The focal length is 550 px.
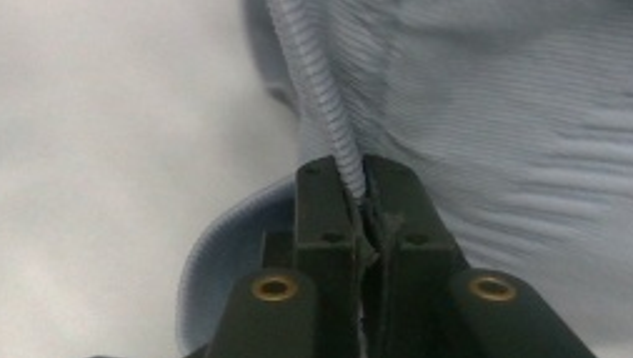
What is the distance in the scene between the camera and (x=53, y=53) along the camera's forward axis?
0.680 ft

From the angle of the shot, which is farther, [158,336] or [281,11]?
[158,336]

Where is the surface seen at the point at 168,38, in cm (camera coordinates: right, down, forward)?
(-6.0, -5.7, 21.8)

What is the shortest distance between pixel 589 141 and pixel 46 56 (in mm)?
192

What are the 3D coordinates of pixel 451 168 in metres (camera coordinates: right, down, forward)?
(0.028, -0.002, 0.114)

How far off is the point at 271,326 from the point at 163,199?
12.8cm

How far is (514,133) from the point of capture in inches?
4.09

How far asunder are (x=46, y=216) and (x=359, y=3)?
0.131 meters

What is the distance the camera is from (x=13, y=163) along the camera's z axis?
0.598ft

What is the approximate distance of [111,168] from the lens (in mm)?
186

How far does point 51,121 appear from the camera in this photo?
0.192 m

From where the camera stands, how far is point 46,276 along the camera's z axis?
0.543 ft

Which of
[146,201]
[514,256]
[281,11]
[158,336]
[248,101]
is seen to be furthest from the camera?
[248,101]

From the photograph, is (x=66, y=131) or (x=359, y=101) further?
(x=66, y=131)

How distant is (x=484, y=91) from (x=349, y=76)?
26 millimetres

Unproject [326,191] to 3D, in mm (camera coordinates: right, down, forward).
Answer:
(2, 2, 96)

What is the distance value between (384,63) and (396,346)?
5.1 centimetres

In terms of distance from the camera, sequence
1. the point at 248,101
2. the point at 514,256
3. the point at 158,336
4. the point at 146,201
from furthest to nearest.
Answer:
1. the point at 248,101
2. the point at 146,201
3. the point at 158,336
4. the point at 514,256

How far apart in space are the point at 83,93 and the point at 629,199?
0.585 feet

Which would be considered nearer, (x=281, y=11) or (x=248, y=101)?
(x=281, y=11)

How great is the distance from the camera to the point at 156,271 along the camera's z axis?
0.559 ft

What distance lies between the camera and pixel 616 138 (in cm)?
9.8

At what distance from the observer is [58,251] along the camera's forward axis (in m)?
0.170
